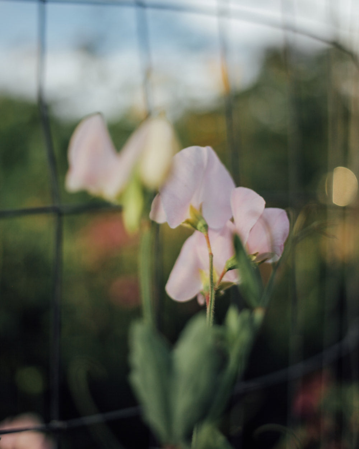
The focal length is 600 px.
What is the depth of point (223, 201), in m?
0.241
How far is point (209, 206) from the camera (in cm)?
24.1
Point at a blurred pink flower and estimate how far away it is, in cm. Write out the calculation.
Location: (122, 165)
Opposite edges: (70, 165), (177, 147)
Size in pixels = sqrt((177 - 70)^2 + (165 - 147)^2) = 109 px
Physical size ≈ 4.9 cm
Depth = focal length * physical size / size in pixels = 600 * 4.9 / 109 = 27.0 cm
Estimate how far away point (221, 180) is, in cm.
24.3
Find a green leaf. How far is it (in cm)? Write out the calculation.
Location: (194, 375)
Opposite edges: (183, 440), (204, 315)
Size in pixels = sqrt((204 - 183)^2 + (440 - 315)^2) = 127 px
Physical size ≈ 5.0 cm
Depth = focal length * physical size / size in pixels = 600 * 5.0 / 127 = 23.6 cm
